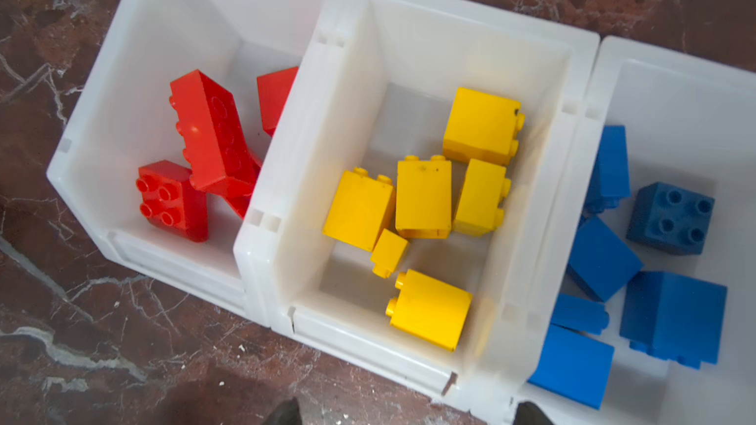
the move from the yellow lego located at (429,307) to the red lego located at (173,206) in camera left/right, up/down, forward/back? Give it in metres. No need to be exact. -> left by 0.16, then up by 0.05, then forward by 0.03
Is the yellow lego located at (429,307) too wide to go between the gripper's fingers at their full opening of 0.02 m? (Y/N) -> Y.
In terms of the image's left and right, which way does the yellow lego located at (429,307) go to reach the small blue studded plastic brick located at (672,210)? -> right
Which direction, right or left, would a robot push the red lego located at (173,206) to get it to the yellow brick located at (363,202)? -> right
From what you can see on screen, is the small blue studded plastic brick located at (672,210) up or down from the yellow lego located at (429,307)? -> up
